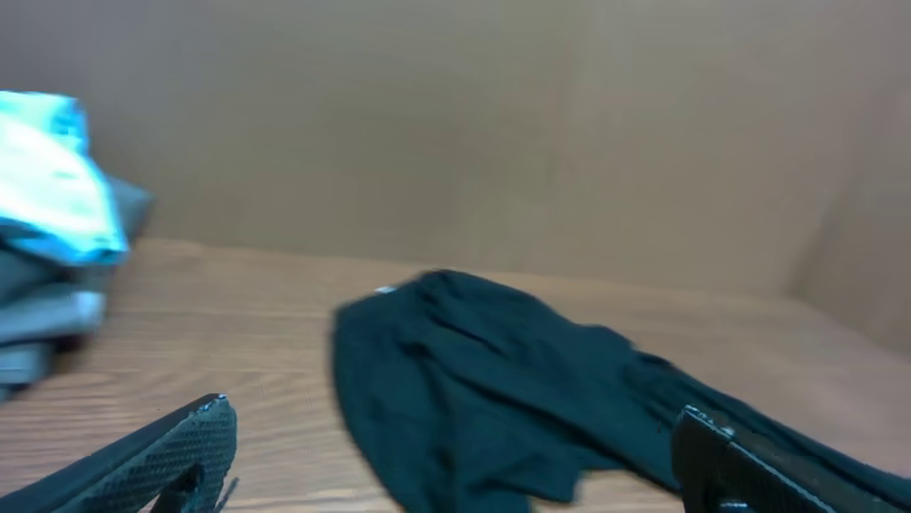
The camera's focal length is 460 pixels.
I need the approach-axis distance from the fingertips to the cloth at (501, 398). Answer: 24.2 centimeters
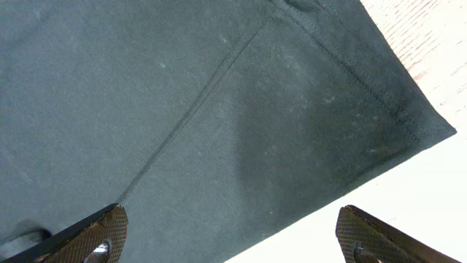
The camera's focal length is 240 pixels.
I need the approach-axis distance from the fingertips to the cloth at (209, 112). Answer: 12.4 centimeters
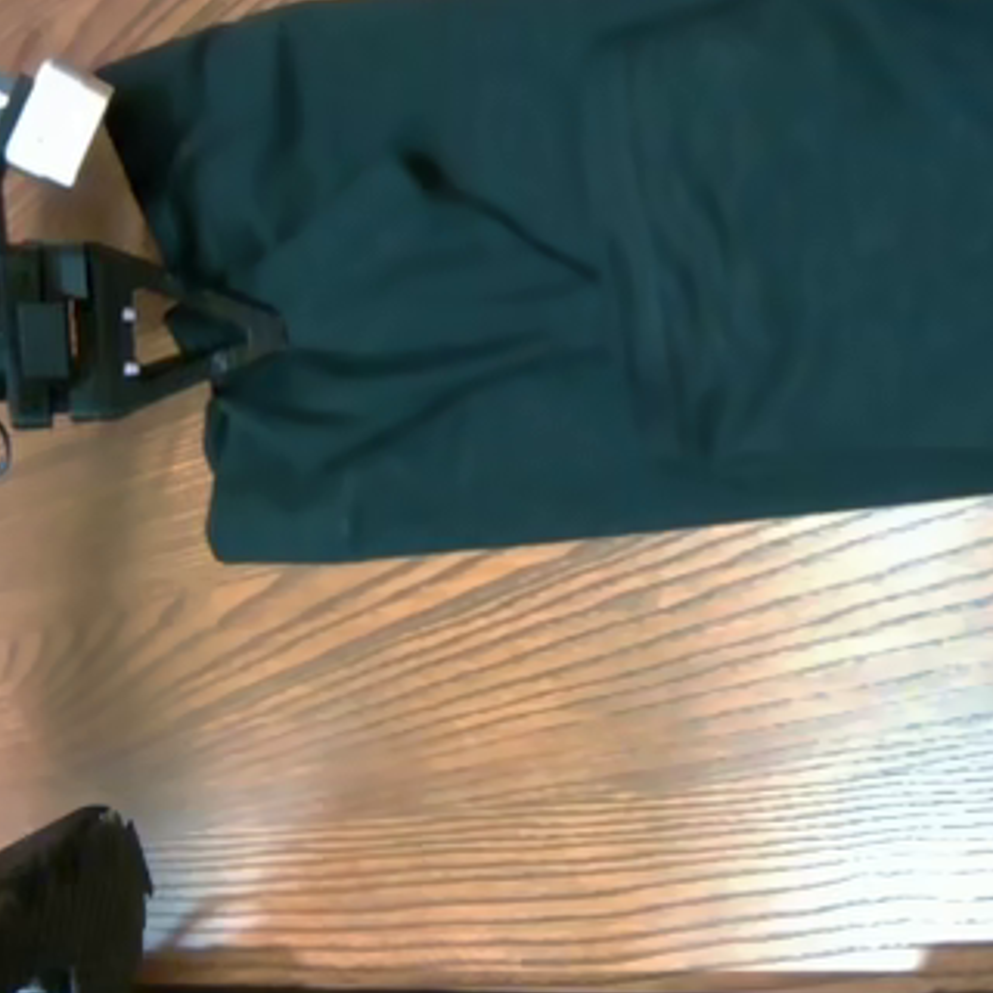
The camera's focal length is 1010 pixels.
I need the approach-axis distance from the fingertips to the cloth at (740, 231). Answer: 28.0 centimeters
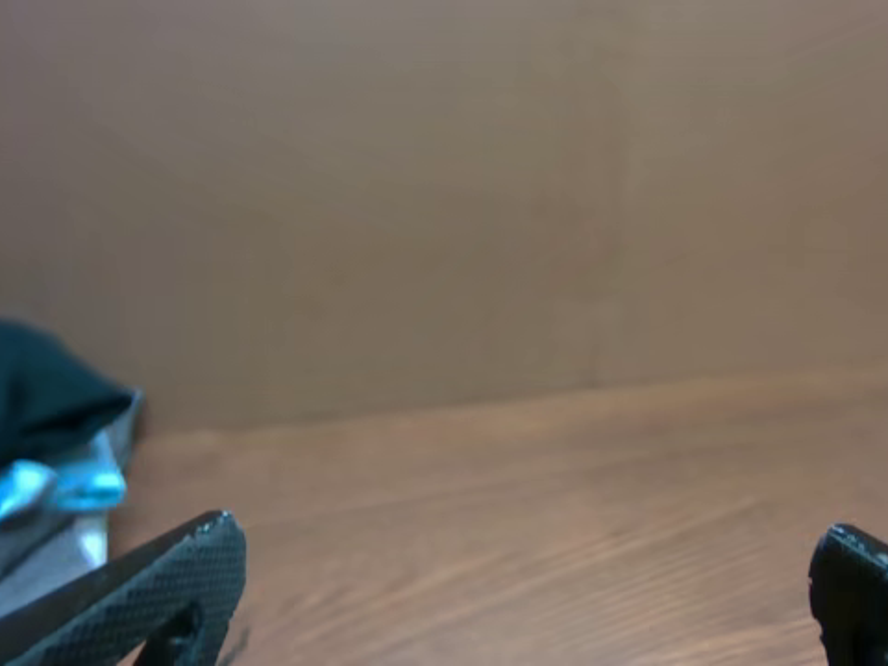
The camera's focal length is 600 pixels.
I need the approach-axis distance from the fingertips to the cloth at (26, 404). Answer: 24.5 centimeters
